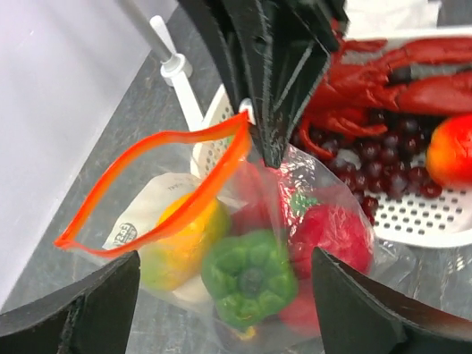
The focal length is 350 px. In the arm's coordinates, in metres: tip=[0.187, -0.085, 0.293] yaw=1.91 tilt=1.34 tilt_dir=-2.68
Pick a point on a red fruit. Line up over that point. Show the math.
Red fruit: at (329, 227)
Spot straight below the gripper: (351, 330)
Gap right in the image ~ 0.021 m (measured parallel to the ground, though from here the point appears left of the landing spot)
Gap up in the image ~ 0.058 m
Image right, in the arm's axes = (cos(yaw), sin(yaw)) = (cos(1.91), sin(1.91)) = (-0.333, 0.943)
Image up, in the arm's axes = (-sin(yaw), cos(yaw)) = (-0.943, -0.333)
Move = gap right * image right + gap up * image up = 0.021 * (-0.333, 0.943) + 0.058 * (-0.943, -0.333) = (-0.062, 0.000) m
Target = tip + move = (0.187, -0.085) + (-0.062, 0.000) = (0.125, -0.085) m
Length of the move = sqrt((-0.062)**2 + 0.000**2) = 0.062 m
Lined up to begin with (within 0.02 m)? 0.062 >= 0.02, so no
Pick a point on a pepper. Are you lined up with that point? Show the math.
Pepper: at (248, 277)
Spot straight below the gripper: (351, 330)
Gap right in the image ~ -0.041 m
Gap up in the image ~ 0.024 m
Image right, in the arm's axes = (cos(yaw), sin(yaw)) = (cos(1.91), sin(1.91)) = (-0.333, 0.943)
Image up, in the arm's axes = (-sin(yaw), cos(yaw)) = (-0.943, -0.333)
Move = gap right * image right + gap up * image up = -0.041 * (-0.333, 0.943) + 0.024 * (-0.943, -0.333) = (-0.009, -0.047) m
Target = tip + move = (0.187, -0.085) + (-0.009, -0.047) = (0.178, -0.132) m
Length of the move = sqrt((-0.009)**2 + (-0.047)**2) = 0.048 m
Lined up (within 0.02 m)? 0.048 >= 0.02, so no
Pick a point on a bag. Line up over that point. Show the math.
Bag: at (220, 225)
Spot straight below the gripper: (351, 330)
Gap right in the image ~ -0.069 m
Gap up in the image ~ 0.074 m
Image right, in the arm's axes = (cos(yaw), sin(yaw)) = (cos(1.91), sin(1.91)) = (-0.333, 0.943)
Image up, in the arm's axes = (-sin(yaw), cos(yaw)) = (-0.943, -0.333)
Move = gap right * image right + gap up * image up = -0.069 * (-0.333, 0.943) + 0.074 * (-0.943, -0.333) = (-0.047, -0.090) m
Target = tip + move = (0.187, -0.085) + (-0.047, -0.090) = (0.140, -0.175) m
Length of the move = sqrt((-0.047)**2 + (-0.090)**2) = 0.102 m
Lined up to begin with (within 0.02 m)? 0.102 >= 0.02, so no
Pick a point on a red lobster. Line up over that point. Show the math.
Red lobster: at (351, 88)
Spot straight below the gripper: (351, 330)
Gap right in the image ~ 0.054 m
Gap up in the image ~ 0.229 m
Image right, in the arm's axes = (cos(yaw), sin(yaw)) = (cos(1.91), sin(1.91)) = (-0.333, 0.943)
Image up, in the arm's axes = (-sin(yaw), cos(yaw)) = (-0.943, -0.333)
Move = gap right * image right + gap up * image up = 0.054 * (-0.333, 0.943) + 0.229 * (-0.943, -0.333) = (-0.234, -0.025) m
Target = tip + move = (0.187, -0.085) + (-0.234, -0.025) = (-0.047, -0.110) m
Length of the move = sqrt((-0.234)**2 + (-0.025)**2) = 0.235 m
Lined up to begin with (within 0.02 m)? 0.235 >= 0.02, so no
